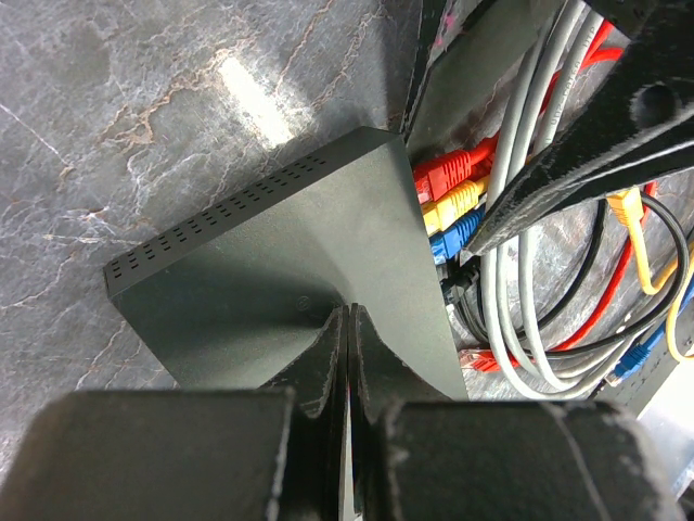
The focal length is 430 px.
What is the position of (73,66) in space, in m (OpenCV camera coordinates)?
(-0.072, -0.050, 0.108)

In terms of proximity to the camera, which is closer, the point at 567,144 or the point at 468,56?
the point at 567,144

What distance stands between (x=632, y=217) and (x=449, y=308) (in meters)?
0.112

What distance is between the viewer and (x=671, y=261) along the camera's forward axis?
1.107 ft

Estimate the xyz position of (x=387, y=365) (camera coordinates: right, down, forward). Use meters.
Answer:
(0.008, 0.023, 0.095)

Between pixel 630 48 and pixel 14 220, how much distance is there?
15.1cm

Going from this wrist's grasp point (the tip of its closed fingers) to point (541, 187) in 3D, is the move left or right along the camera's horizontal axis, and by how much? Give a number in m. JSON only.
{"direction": "right", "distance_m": 0.053}

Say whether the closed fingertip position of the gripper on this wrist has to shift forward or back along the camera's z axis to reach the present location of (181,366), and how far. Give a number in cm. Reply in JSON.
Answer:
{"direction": "back", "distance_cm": 2.4}

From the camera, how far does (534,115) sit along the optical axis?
16.5 cm

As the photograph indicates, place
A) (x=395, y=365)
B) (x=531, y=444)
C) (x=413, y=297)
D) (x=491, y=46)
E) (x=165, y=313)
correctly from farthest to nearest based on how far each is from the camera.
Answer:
(x=413, y=297) > (x=491, y=46) > (x=165, y=313) > (x=395, y=365) > (x=531, y=444)

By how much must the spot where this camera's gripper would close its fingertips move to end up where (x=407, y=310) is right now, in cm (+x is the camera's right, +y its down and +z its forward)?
(2.3, 0.1, 1.9)

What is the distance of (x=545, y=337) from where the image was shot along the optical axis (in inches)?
11.41

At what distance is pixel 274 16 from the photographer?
0.424 feet

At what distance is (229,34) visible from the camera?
125mm

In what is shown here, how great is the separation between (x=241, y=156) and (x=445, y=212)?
0.266 ft

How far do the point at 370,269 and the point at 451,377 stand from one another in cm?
8.1

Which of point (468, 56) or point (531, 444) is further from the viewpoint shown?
point (468, 56)

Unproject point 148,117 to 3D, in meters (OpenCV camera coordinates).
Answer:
(-0.059, -0.041, 0.121)

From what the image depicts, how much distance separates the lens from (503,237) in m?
0.144

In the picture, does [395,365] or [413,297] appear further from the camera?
[413,297]

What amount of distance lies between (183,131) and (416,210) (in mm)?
81

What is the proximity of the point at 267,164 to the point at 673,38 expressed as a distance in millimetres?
111

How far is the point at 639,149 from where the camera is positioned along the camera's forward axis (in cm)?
10.0

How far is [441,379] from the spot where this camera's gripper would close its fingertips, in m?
0.072

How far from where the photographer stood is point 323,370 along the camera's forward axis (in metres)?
0.090

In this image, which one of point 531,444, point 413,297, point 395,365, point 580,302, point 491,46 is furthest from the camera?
point 580,302

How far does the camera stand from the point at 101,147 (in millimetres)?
118
